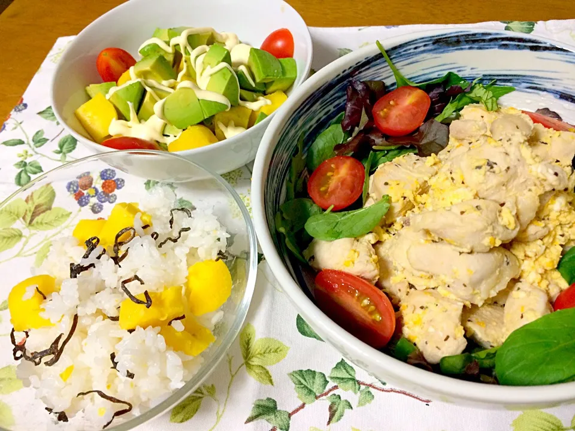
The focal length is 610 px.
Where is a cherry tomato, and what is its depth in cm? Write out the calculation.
Pixel: (356, 306)
Opposite edges: (317, 275), (391, 336)
Apparent size = √((391 − 317)² + (336 − 275)²) = 96 px
Real size ≈ 4.1 cm
Distance = focal length × real size ÷ apparent size = 610 × 4.1 ÷ 96 = 26.1 cm
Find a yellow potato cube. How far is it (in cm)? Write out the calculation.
Pixel: (155, 312)
Opposite edges: (119, 320), (183, 299)
Apparent size = √((183 − 119)² + (320 − 299)²) = 67 px
Real size ≈ 3.1 cm
Distance = focal length × real size ÷ apparent size = 610 × 3.1 ÷ 67 = 28.2 cm
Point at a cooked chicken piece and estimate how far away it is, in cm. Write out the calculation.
Pixel: (465, 269)
Opposite edges: (408, 258), (516, 276)
Apparent size = √((516 − 408)² + (276 − 258)²) = 109 px
Real size ≈ 4.5 cm
Distance = focal length × real size ÷ apparent size = 610 × 4.5 ÷ 109 = 25.2 cm
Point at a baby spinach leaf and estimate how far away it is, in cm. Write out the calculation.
Pixel: (347, 222)
Opposite edges: (307, 232), (389, 208)
Apparent size = √((389 − 307)² + (232 − 208)²) = 85 px
Real size ≈ 3.8 cm
Distance = focal length × real size ÷ apparent size = 610 × 3.8 ÷ 85 = 27.3 cm
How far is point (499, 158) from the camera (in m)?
0.26
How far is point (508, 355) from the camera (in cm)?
23.6
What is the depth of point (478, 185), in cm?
25.9
